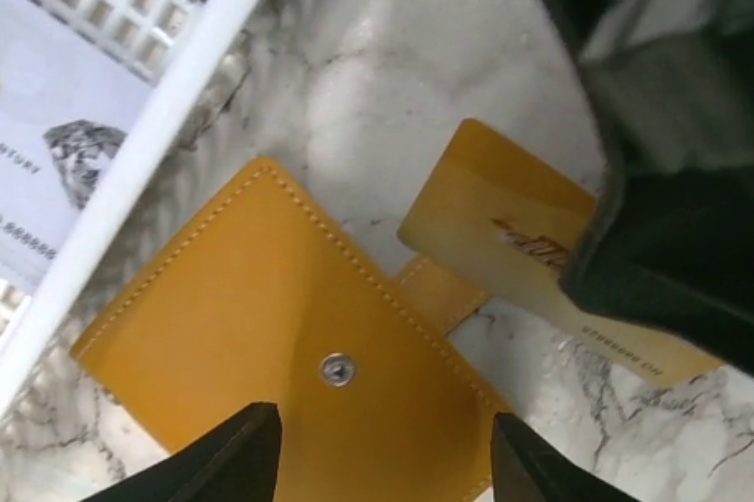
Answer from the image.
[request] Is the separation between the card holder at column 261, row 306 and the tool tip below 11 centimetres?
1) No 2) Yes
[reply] 2
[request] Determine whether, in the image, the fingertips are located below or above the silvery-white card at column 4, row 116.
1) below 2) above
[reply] 1
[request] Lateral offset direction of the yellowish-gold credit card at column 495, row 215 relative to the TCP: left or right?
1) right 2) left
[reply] 1
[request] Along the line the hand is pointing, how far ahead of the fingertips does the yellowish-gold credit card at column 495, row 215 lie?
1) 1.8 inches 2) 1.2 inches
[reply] 2
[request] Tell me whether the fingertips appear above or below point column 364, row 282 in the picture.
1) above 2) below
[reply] 2
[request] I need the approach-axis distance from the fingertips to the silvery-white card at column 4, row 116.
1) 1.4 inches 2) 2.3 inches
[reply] 2
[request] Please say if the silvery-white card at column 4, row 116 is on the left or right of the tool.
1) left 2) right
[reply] 1
